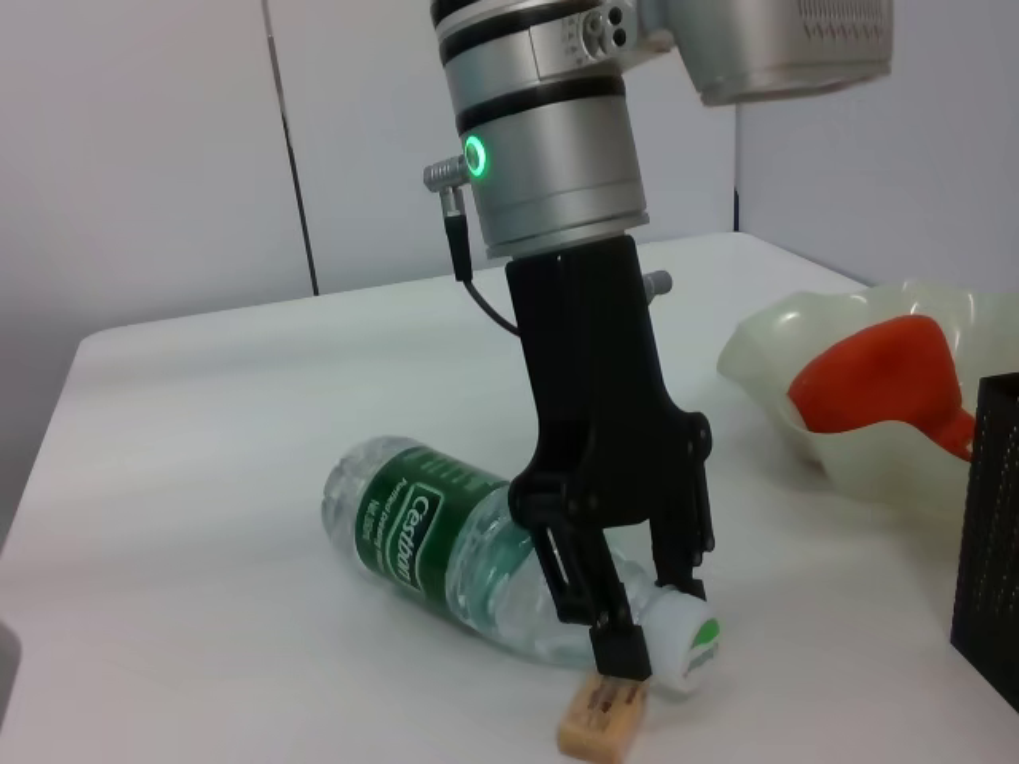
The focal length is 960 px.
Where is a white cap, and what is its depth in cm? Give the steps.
Pixel: (680, 627)
Endpoints: (661, 685), (694, 597)
Span in pixels = √((694 - 661)² + (685 - 597)²) = 94 px
Physical span ≈ 3.4 cm
Depth = focal length × physical span / span in pixels = 960 × 3.4 / 94 = 34.7 cm
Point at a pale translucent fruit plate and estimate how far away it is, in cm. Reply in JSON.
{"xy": [886, 462], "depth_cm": 43.1}
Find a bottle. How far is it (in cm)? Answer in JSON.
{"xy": [419, 518], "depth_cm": 37.9}
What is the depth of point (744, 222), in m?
0.928
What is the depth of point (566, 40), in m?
0.274
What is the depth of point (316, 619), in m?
0.416
